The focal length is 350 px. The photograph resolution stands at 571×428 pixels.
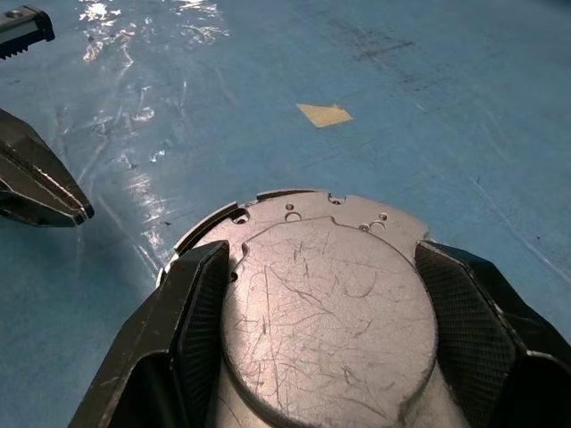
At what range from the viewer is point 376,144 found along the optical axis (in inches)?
7.76

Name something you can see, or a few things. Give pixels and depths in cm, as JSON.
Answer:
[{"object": "plain grey lid", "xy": [331, 303], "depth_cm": 8.5}]

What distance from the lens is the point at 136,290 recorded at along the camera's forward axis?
14.2 centimetres

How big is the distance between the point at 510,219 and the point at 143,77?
24.2cm

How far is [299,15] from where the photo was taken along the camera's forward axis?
0.307 m

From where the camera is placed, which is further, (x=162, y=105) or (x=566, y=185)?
(x=162, y=105)

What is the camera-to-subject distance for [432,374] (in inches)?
3.18

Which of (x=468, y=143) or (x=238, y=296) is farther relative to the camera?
(x=468, y=143)

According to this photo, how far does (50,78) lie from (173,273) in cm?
24.3

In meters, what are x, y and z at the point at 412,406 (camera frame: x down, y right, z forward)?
(0.039, 0.027, 0.072)

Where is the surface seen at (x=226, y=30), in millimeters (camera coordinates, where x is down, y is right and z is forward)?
(-156, -46, 287)

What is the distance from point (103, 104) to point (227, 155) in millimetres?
99

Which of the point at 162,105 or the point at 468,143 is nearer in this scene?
the point at 468,143

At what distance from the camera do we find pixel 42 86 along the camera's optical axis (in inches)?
9.33

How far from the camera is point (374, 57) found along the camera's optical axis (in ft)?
0.852

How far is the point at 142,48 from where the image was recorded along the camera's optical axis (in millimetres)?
268

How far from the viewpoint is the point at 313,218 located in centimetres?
11.1

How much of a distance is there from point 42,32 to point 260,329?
0.158m
